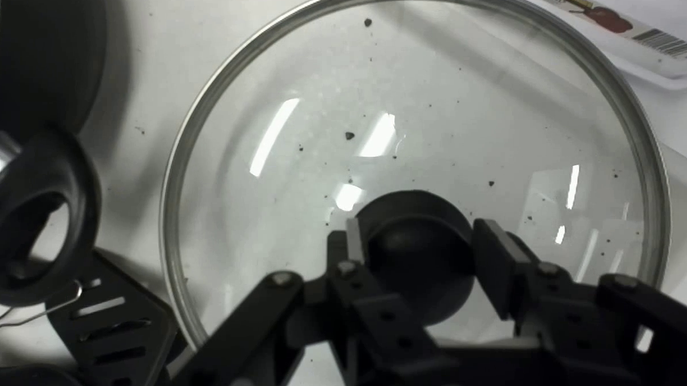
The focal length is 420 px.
Q: For the lid @ <432, 164> and the dark knob @ <423, 293>, whose distance to the camera is larger?
A: The lid
Q: Tell me how far into the scene the slotted spatula @ <111, 342> sits, measured from the camera.
A: 27.8cm
Q: Find the depth of the surface at <7, 154>.
A: 18.7cm
Q: I'm wondering how far the dark knob @ <423, 293> is from the lid @ <432, 164>.
A: 12.6cm
Q: what is distance of the surface at <460, 296> to the camera
A: 16.9cm
Q: I'd like to know how much farther the surface at <587, 242> is than the surface at <10, 300> from where the camera is.
A: 9.8cm
